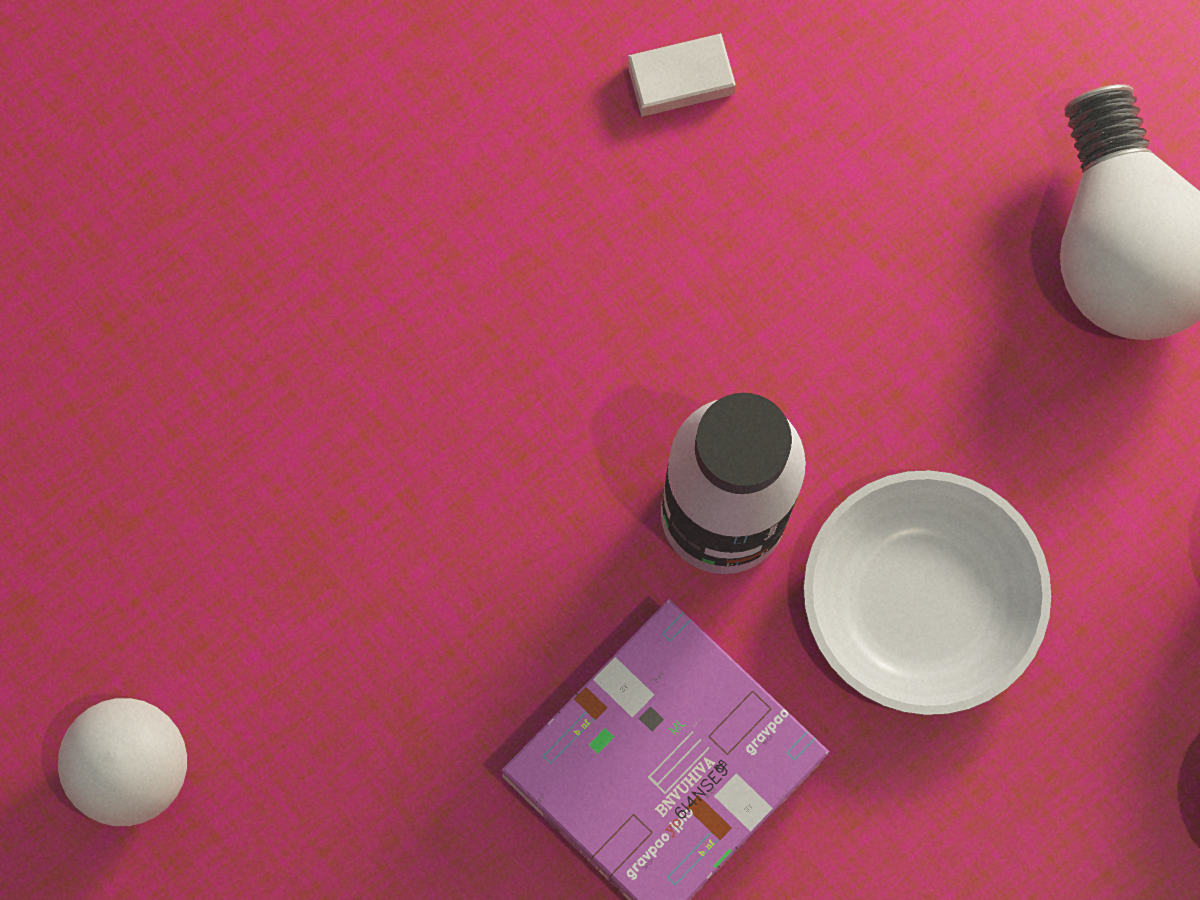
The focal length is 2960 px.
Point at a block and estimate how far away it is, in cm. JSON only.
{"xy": [681, 75], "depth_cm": 106.3}
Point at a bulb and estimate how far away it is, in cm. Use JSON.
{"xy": [1129, 225], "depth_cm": 100.7}
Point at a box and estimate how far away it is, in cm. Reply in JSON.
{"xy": [664, 761], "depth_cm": 99.5}
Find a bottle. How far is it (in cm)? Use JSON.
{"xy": [731, 483], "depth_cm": 92.5}
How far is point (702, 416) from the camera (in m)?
0.930
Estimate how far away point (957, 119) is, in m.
1.073
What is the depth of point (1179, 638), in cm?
103.2
